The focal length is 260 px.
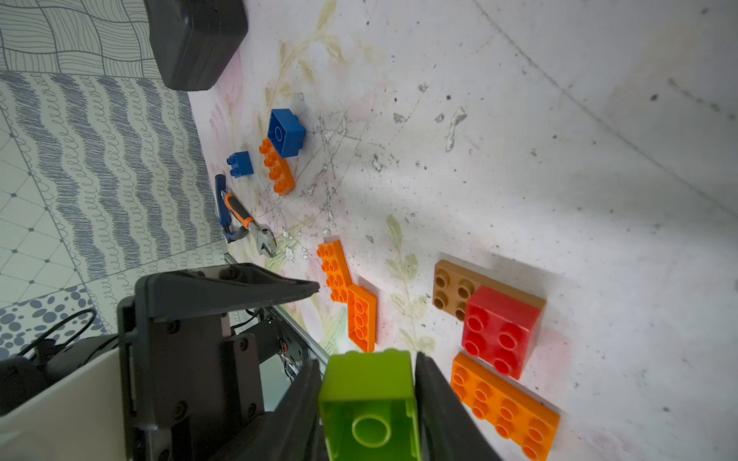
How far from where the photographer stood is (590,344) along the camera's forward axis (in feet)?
0.426

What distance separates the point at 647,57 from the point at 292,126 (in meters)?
0.232

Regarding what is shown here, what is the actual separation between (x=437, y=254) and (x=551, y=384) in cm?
9.4

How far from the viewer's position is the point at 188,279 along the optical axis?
129mm

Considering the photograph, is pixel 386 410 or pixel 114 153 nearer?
pixel 386 410

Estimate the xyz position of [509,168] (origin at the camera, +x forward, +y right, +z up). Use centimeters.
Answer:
(13.5, 7.5, 2.8)

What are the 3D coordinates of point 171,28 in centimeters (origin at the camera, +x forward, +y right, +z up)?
(27.4, -20.6, 19.5)

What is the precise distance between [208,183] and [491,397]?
26.93 inches

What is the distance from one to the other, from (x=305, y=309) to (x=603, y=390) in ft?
1.100

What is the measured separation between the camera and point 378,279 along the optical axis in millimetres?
241

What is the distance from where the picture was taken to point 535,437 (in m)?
0.152

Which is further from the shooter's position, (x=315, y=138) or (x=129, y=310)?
(x=315, y=138)

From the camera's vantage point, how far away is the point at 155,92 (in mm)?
524

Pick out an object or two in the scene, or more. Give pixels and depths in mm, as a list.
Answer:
- orange-handled metal wrench (239, 218): 457 mm
- wavy-patterned wall (99, 159): 492 mm

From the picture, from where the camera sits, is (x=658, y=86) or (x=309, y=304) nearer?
(x=658, y=86)

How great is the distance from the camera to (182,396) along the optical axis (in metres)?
0.137

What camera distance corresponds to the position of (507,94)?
0.126 metres

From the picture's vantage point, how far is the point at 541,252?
13.5cm
